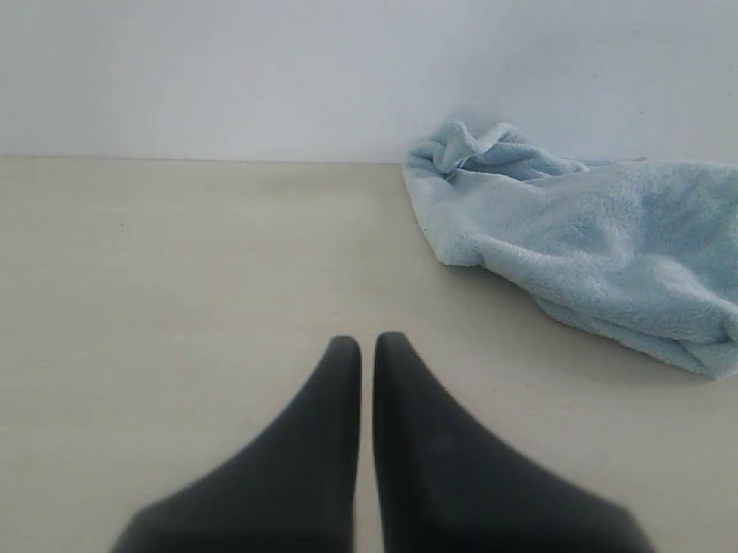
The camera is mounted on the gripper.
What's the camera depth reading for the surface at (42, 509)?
The distance from the camera to the surface at (42, 509) is 29.2 centimetres.
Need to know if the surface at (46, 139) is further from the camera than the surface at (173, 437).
yes
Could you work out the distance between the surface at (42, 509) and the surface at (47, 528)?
Taking depth into account, the surface at (42, 509) and the surface at (47, 528) are 1.2 centimetres apart.
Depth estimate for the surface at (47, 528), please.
The camera sees the surface at (47, 528) at a depth of 28.4 centimetres.
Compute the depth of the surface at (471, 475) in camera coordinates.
In camera coordinates, the surface at (471, 475) has a depth of 6.5 centimetres.
